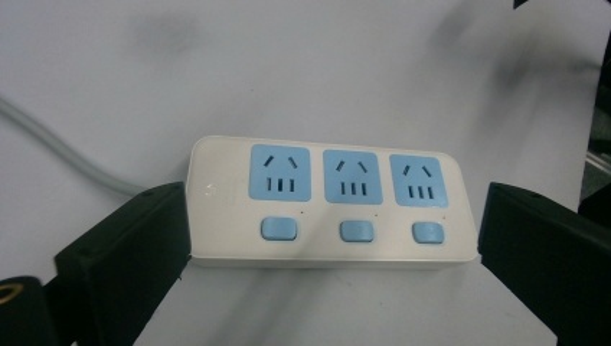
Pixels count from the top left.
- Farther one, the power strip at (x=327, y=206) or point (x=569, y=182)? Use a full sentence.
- From the camera's viewpoint, the farther of the power strip at (x=327, y=206) and point (x=569, y=182) is point (x=569, y=182).
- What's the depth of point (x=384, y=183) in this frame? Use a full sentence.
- From the look of it, point (x=384, y=183) is 7.3 in from the camera.
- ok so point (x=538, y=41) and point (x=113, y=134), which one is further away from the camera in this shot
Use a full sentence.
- Between point (x=113, y=134) and point (x=538, y=41), the one that lies farther from the camera is point (x=538, y=41).
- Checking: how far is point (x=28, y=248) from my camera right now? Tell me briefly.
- The range from the camera to point (x=28, y=248) is 6.6 in.
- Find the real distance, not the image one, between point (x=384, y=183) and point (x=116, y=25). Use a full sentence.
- A string stretched from point (x=384, y=183) to point (x=116, y=25) would measure 9.4 in.
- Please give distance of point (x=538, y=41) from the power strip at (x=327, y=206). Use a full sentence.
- The Euclidean distance from point (x=538, y=41) to the power strip at (x=327, y=206) measures 12.6 in.
